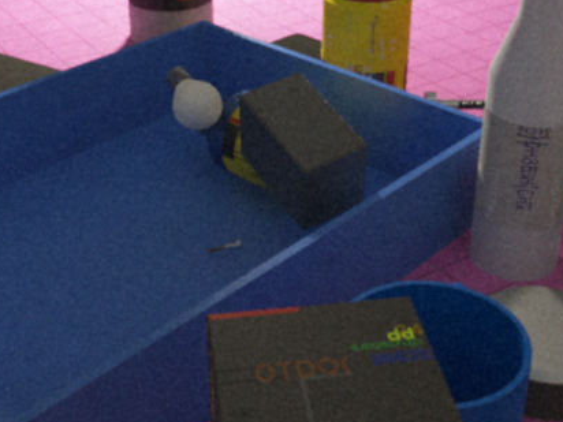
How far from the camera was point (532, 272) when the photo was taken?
65.3 centimetres

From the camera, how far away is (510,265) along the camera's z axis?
25.61 inches

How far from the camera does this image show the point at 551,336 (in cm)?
55.2

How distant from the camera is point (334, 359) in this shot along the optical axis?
0.295 m

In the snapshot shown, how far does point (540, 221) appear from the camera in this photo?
632mm

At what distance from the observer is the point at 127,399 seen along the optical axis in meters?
0.488

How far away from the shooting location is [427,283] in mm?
491

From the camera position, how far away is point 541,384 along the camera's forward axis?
528mm
